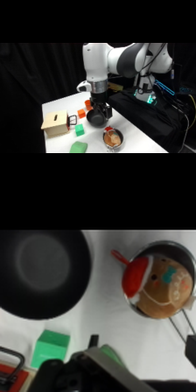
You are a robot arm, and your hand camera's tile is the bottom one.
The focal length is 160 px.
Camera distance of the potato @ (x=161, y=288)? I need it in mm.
Approximately 246 millimeters

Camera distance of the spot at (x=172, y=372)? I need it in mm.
Approximately 354 millimeters

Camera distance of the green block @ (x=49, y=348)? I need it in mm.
Approximately 293 millimeters

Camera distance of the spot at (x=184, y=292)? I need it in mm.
Approximately 251 millimeters

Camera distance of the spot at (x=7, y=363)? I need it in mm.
Approximately 342 millimeters

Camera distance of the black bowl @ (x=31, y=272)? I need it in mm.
Approximately 318 millimeters

